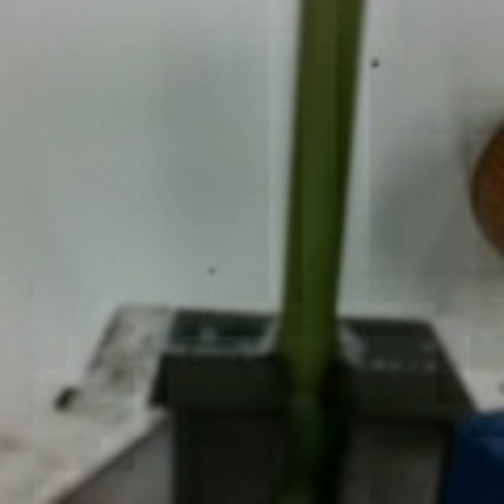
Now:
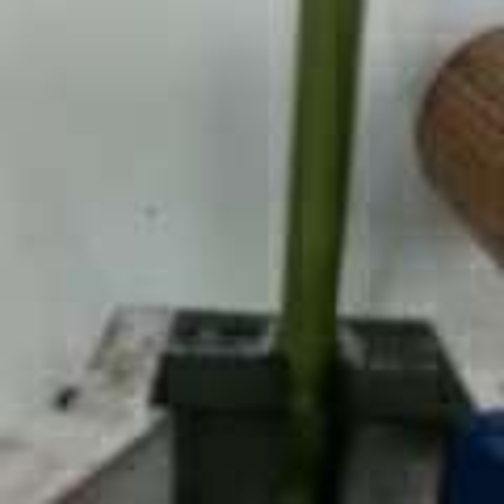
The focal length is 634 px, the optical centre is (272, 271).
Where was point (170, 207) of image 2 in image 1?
[230, 266]
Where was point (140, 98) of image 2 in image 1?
[205, 166]
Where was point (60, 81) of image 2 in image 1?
[129, 153]
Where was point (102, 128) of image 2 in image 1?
[168, 194]
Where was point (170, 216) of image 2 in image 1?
[230, 274]
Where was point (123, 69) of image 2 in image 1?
[190, 139]
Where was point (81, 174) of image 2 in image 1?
[146, 238]
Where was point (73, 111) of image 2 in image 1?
[140, 180]
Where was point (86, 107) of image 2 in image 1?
[152, 175]
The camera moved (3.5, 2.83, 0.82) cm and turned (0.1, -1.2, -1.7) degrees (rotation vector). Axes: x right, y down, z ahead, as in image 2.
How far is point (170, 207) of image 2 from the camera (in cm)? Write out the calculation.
In image 1: (230, 266)
Lens distortion: small
With the camera's turn undone = (230, 266) rotated by (-0.1, 1.2, 1.7) degrees = (243, 266)
Disparity in x = 243 - 170 = 73 px
Pixels from centre = 243 - 272 = -29 px
Depth = (focal length * move right - pixels from centre * move ahead) / disparity = (634 * 3.5 - (-29) * 0.82) / 73 = (2219 - (-23.78)) / 73 = 2242.78 / 73 = 30.7 cm
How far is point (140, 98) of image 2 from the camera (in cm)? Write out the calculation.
In image 1: (205, 166)
Lens distortion: small
With the camera's turn undone = (205, 166) rotated by (-0.1, 1.2, 1.7) degrees = (222, 166)
Disparity in x = 222 - 140 = 82 px
Pixels from centre = 222 - 272 = -50 px
Depth = (focal length * move right - pixels from centre * move ahead) / disparity = (634 * 3.5 - (-50) * 0.82) / 82 = (2219 - (-41)) / 82 = 2260 / 82 = 27.6 cm
